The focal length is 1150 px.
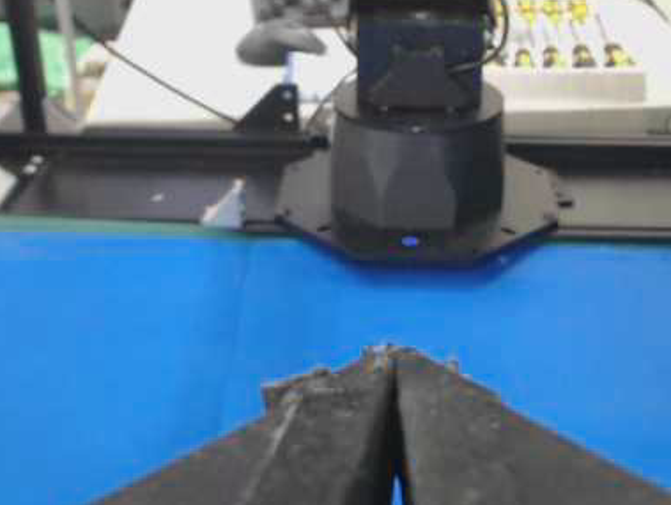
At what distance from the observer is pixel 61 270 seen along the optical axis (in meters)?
0.794

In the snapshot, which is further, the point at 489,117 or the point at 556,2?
the point at 556,2

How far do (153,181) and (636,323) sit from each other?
15.93 inches

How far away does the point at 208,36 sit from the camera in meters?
1.327

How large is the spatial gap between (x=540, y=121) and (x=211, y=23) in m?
0.414

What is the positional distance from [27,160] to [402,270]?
0.359m

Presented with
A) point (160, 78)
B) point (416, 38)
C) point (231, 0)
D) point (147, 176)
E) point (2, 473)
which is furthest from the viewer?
point (231, 0)

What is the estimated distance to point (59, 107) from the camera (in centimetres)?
109.2

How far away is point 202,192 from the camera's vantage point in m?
0.912

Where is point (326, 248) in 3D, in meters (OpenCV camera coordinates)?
(-0.006, -0.002, 0.814)

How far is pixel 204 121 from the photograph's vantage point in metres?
1.079

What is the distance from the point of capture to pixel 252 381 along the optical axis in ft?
2.217

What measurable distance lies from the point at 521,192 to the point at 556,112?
345 mm

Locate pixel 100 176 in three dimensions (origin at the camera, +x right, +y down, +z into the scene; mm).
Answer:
(-187, -60, 937)

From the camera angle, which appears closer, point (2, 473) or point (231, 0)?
point (2, 473)

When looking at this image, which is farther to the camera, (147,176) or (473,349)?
(147,176)

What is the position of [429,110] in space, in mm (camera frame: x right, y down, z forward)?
(65, -97, 798)

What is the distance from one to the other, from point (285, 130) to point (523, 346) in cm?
39.9

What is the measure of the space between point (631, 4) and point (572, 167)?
651 mm

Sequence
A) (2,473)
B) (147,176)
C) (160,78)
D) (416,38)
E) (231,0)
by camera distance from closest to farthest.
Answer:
(2,473) → (416,38) → (147,176) → (160,78) → (231,0)

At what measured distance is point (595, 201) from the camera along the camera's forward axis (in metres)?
0.910

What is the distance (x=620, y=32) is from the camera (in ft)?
4.666

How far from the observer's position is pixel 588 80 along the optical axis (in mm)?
1221
